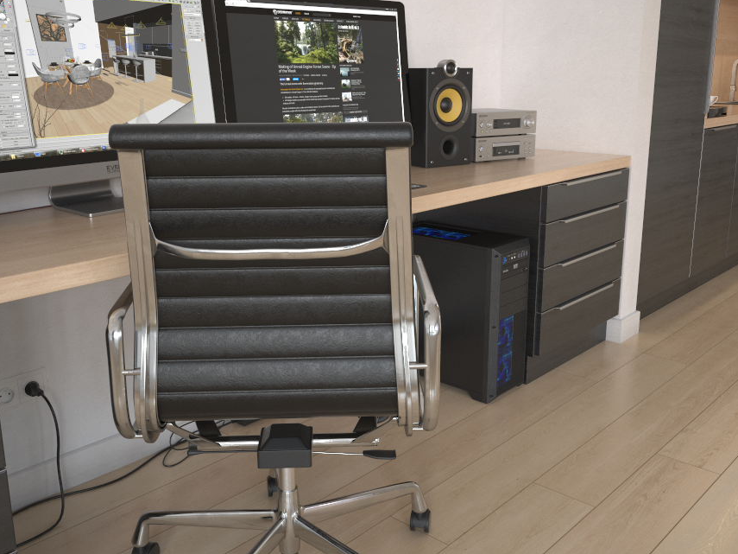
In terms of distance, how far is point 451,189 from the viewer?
6.90ft

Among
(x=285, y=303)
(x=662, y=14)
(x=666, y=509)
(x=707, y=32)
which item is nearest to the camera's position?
(x=285, y=303)

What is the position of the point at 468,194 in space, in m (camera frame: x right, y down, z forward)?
(0.28, -0.23, 2.15)

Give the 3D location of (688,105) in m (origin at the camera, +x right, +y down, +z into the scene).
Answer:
(1.36, -0.73, 3.24)

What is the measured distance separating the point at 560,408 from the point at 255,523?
4.02ft

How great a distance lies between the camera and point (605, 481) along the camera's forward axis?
2058 mm

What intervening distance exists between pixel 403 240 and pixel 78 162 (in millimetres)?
859

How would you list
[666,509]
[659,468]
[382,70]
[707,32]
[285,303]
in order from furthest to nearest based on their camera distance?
1. [707,32]
2. [382,70]
3. [659,468]
4. [666,509]
5. [285,303]

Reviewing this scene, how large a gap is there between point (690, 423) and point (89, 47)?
2.02 m

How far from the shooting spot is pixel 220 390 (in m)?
1.39

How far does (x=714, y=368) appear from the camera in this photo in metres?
2.82

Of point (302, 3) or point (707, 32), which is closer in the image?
point (302, 3)

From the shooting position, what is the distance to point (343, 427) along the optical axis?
7.80ft

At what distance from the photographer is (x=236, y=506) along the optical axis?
6.40ft

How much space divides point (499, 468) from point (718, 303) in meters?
1.99

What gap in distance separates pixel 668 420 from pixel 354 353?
1.44 metres

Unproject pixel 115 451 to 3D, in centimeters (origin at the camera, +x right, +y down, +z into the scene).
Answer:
(-70, 48, 212)

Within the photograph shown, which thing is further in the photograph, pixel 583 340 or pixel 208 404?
pixel 583 340

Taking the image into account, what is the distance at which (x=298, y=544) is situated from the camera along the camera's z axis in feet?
5.37

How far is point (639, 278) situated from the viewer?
3161mm

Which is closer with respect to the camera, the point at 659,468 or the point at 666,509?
the point at 666,509

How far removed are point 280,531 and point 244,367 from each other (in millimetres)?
418

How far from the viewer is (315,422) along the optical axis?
2411 mm
